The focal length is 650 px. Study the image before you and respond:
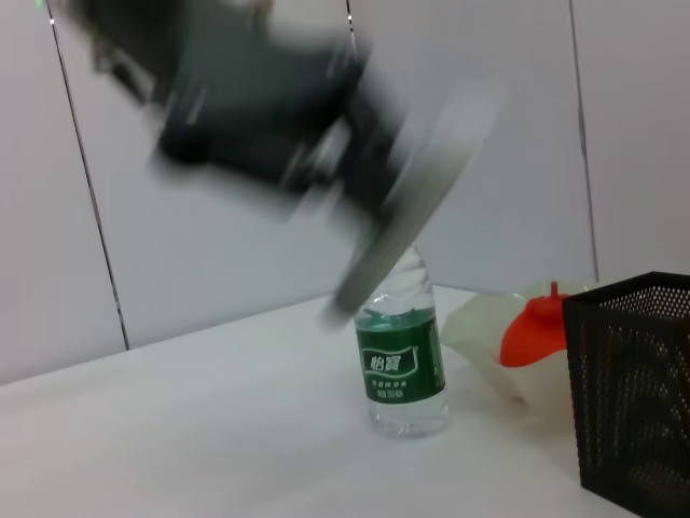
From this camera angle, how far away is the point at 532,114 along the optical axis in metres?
0.707

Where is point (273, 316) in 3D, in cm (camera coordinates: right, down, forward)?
(-11.0, 7.8, 90.4)

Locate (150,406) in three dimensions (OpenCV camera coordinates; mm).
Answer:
(-193, 139, 627)

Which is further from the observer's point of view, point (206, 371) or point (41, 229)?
point (41, 229)

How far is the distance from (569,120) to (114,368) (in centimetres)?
58.1

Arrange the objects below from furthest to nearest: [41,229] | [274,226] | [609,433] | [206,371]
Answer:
[274,226] → [41,229] → [206,371] → [609,433]

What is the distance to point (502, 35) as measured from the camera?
0.721 m

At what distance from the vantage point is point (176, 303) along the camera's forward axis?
89.8 centimetres

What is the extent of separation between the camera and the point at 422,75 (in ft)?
2.843

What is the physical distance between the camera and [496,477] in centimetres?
39.7

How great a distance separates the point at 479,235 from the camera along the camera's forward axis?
0.832 metres

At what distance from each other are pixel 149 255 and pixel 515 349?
0.560m

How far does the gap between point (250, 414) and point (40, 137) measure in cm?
47.7

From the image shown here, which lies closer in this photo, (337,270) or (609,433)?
(609,433)

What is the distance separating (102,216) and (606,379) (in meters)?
0.695

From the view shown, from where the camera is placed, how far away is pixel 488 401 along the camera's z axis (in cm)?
50.8

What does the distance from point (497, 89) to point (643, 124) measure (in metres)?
0.198

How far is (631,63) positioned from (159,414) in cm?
52.9

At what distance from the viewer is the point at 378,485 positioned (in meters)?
0.410

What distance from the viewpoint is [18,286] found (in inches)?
31.73

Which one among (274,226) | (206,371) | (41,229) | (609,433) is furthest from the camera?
(274,226)

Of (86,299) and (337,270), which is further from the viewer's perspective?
(337,270)

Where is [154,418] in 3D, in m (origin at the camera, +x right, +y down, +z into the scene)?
(-0.179, 0.142, 0.595)
